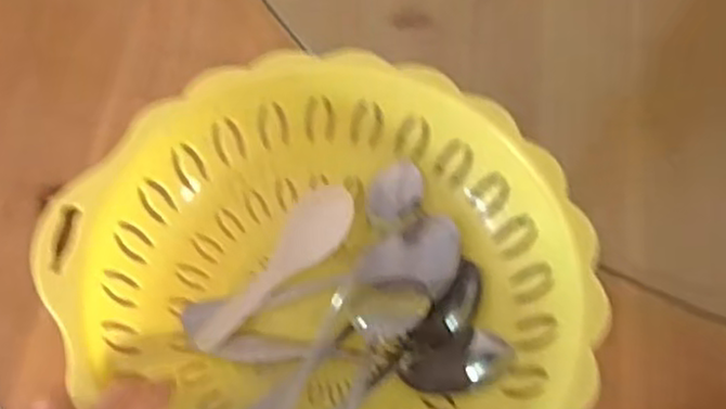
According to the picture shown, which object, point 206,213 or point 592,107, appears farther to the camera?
point 592,107

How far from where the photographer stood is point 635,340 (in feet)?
1.42

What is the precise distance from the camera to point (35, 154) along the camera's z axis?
462mm

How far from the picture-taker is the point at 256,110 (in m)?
0.43

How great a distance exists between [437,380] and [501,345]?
0.122 ft

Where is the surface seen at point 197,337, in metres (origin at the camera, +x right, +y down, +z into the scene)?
(-0.088, 0.071, 0.405)

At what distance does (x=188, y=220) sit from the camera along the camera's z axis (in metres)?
0.43

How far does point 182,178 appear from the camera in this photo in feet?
1.38

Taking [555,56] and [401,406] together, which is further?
[555,56]

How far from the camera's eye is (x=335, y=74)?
1.410 ft

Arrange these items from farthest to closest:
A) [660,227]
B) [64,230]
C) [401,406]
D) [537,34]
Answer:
[537,34], [660,227], [401,406], [64,230]

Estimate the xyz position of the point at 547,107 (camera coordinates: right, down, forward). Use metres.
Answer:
(0.109, -0.057, 0.493)

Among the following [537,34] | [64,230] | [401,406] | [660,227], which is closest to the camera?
[64,230]

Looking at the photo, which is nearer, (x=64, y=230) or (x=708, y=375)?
(x=64, y=230)

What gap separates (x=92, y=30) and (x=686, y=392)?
0.41 meters

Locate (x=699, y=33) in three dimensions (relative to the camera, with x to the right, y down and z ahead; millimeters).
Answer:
(207, -105, 527)

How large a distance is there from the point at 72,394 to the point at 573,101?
13.29 inches

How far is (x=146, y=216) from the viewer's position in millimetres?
407

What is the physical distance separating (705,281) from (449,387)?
0.518 feet

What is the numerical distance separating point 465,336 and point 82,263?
0.20 m

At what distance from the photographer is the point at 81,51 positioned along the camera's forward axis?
0.50 m

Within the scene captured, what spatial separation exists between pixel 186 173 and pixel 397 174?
0.11 metres

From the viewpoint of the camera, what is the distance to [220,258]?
43.0 cm
